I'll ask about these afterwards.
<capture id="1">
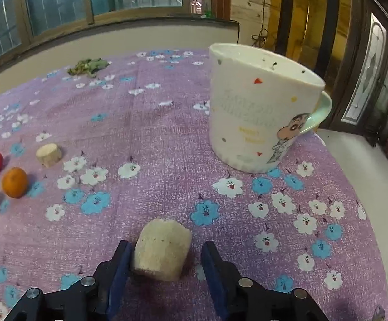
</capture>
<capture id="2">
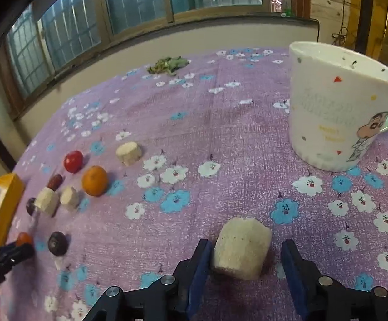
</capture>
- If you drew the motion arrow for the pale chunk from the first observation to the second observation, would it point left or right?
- right
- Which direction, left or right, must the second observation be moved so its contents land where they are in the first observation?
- left
